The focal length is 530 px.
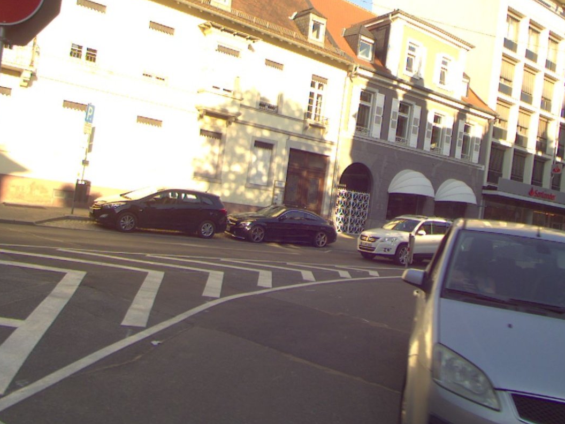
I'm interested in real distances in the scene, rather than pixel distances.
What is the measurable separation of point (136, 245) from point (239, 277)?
418 centimetres

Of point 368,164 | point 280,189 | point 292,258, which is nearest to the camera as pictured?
point 292,258

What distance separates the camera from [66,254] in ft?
32.4

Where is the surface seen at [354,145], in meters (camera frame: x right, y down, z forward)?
(3.76, -3.30, 27.06)

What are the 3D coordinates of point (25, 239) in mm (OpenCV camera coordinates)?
(-5448, 552, 11482)

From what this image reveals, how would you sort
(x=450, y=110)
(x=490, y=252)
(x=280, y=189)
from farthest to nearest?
(x=450, y=110)
(x=280, y=189)
(x=490, y=252)

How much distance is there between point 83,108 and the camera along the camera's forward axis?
64.0 ft

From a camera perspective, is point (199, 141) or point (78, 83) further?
point (199, 141)

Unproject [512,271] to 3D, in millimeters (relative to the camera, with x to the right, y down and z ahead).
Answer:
(2442, 606, 5516)

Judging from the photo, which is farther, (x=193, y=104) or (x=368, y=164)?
(x=368, y=164)

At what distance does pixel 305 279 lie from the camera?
36.1ft

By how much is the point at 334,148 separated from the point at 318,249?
7676mm

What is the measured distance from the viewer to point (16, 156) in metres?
18.4

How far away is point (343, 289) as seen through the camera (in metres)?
10.4

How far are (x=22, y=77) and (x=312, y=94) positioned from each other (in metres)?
14.8

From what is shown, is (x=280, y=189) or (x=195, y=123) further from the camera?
(x=280, y=189)

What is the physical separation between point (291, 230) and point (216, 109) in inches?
236

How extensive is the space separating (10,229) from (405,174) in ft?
67.9

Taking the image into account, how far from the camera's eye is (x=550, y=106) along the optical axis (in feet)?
124

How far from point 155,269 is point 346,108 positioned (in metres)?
18.9

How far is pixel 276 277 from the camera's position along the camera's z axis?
35.3 ft

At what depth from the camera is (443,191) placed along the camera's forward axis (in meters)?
30.7

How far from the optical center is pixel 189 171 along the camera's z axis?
22.0 metres
